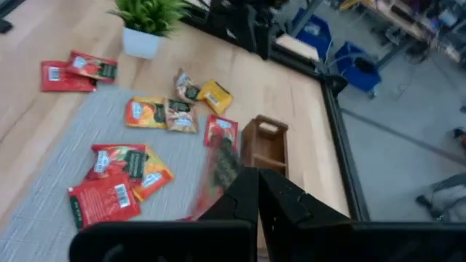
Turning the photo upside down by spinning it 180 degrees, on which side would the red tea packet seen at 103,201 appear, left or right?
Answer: Right
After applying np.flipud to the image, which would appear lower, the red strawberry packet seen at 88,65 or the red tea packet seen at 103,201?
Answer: The red strawberry packet
